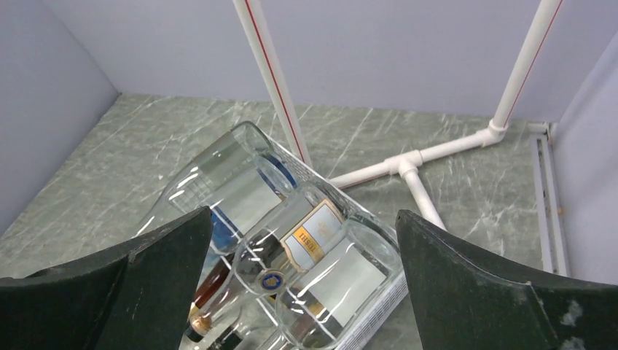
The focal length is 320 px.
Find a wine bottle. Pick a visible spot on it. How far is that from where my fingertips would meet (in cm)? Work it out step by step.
Where the fingertips would meet: at (302, 213), depth ≈ 14.9 cm
Wine bottle: at (323, 302), depth ≈ 36.9 cm
Ahead = object depth − fingertip depth = 36.9 − 14.9 = 22.0 cm
Right of the fingertips ≈ 1.6 cm
Down from the fingertips ≈ 13.2 cm
Distance = √(ahead² + right² + down²) = √(22.0² + 1.6² + 13.2²) = 25.7 cm
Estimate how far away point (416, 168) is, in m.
0.61
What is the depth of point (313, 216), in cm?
39.9
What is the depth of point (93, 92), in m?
0.93
